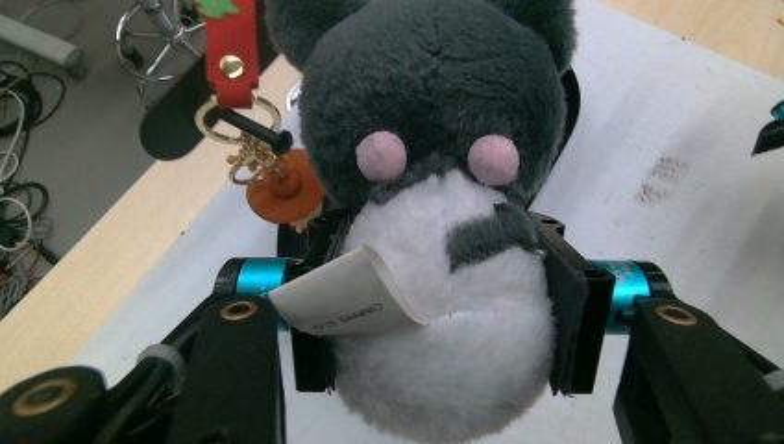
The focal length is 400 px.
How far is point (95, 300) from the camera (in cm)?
32.3
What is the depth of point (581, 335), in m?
0.074
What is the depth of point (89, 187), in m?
1.086
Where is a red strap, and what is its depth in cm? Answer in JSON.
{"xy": [237, 49], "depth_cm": 13.5}
